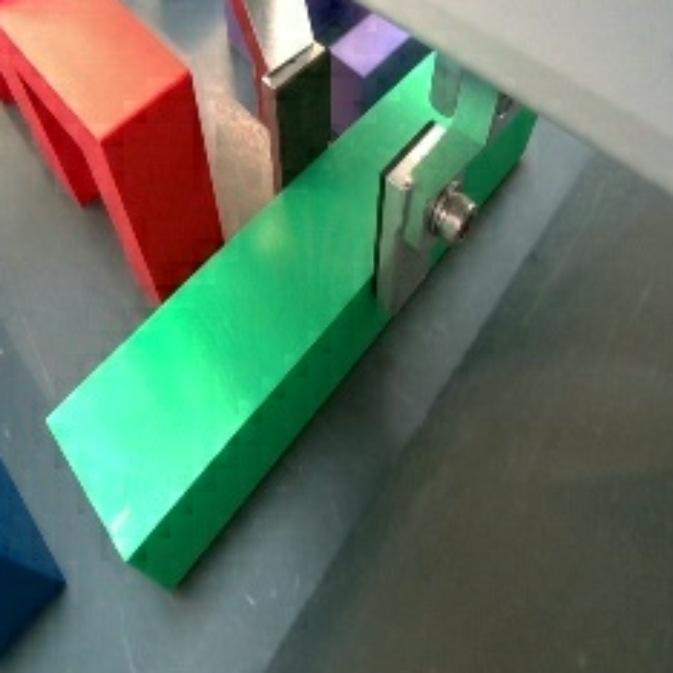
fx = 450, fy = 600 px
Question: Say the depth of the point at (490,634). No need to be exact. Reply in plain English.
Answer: Looks like 9cm.

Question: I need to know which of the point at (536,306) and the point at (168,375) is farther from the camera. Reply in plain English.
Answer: the point at (536,306)

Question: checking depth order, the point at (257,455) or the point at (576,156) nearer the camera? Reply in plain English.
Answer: Going with the point at (257,455).

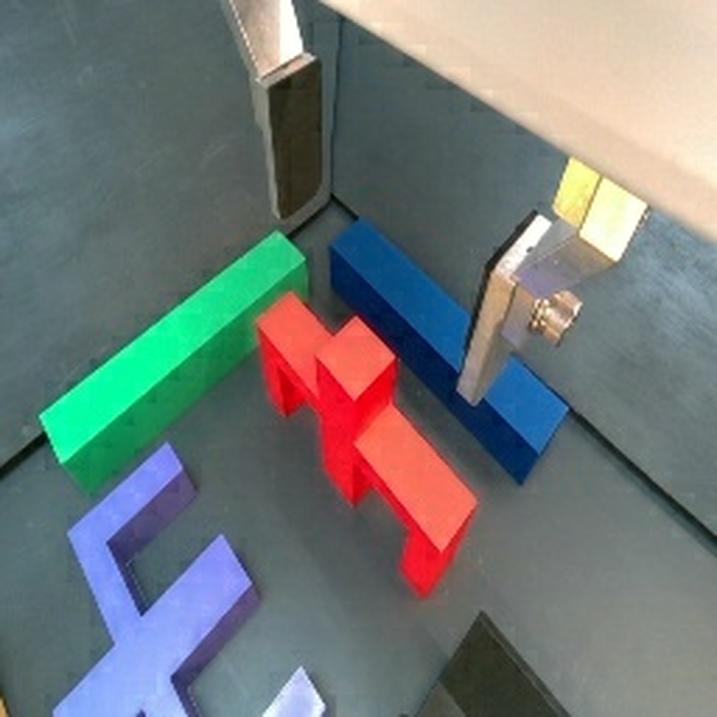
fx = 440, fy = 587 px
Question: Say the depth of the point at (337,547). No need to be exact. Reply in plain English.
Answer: Looks like 28cm.

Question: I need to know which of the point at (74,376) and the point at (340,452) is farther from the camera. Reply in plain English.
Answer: the point at (74,376)

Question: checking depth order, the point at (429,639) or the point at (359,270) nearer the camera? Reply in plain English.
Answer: Going with the point at (429,639).

